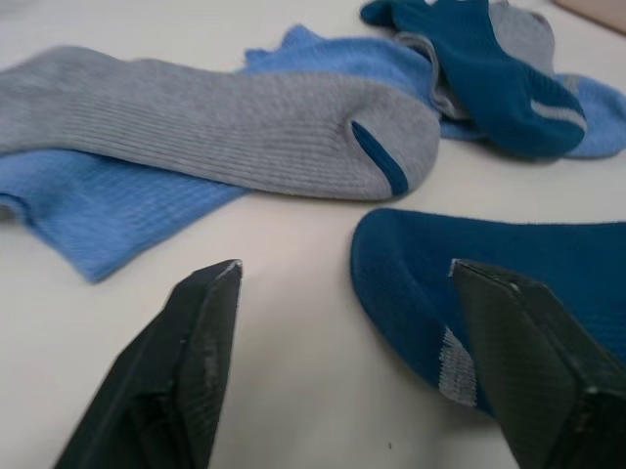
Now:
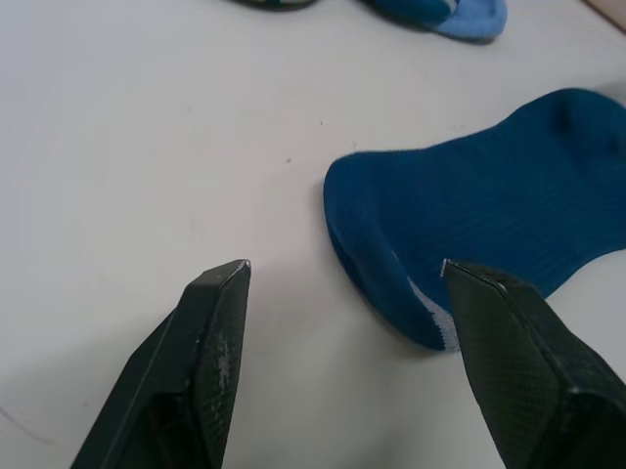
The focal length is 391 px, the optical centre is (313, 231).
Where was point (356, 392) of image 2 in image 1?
out of view
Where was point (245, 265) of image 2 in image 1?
on the gripper
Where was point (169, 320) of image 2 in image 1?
on the gripper
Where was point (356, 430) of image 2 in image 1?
out of view
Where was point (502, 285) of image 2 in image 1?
on the gripper
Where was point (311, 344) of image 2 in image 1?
out of view
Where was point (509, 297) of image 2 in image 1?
on the gripper
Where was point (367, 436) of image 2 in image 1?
out of view
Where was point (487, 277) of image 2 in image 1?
on the gripper
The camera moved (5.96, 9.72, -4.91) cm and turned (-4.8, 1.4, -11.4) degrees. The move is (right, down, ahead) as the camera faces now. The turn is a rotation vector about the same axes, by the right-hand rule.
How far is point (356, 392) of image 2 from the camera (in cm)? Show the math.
In image 1: out of view, so can't triangulate
Depth by eye ≈ 10.7 cm
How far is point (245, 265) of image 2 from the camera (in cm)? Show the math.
In image 1: it moves with the camera, so can't triangulate
Depth by eye ≈ 8.9 cm
